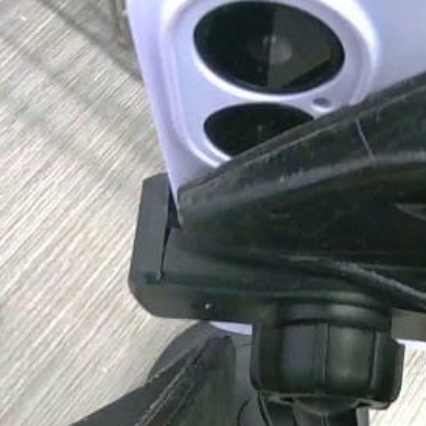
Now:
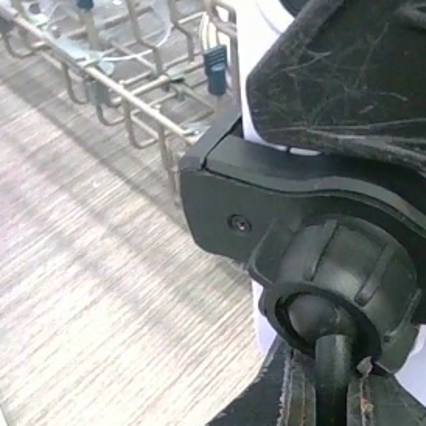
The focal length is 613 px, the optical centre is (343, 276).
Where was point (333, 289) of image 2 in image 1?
moved
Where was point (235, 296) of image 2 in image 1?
hidden
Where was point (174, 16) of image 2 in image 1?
out of view
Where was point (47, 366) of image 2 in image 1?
[12, 235]
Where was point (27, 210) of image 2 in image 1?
out of view
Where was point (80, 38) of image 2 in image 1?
out of view
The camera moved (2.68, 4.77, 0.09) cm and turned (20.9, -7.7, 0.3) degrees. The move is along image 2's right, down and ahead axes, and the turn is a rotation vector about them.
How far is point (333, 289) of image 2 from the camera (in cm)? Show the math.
In image 1: it moved, so can't triangulate
Estimated depth ≈ 10.0 cm
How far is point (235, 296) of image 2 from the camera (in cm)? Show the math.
In image 1: hidden, so can't triangulate
Estimated depth ≈ 34.3 cm
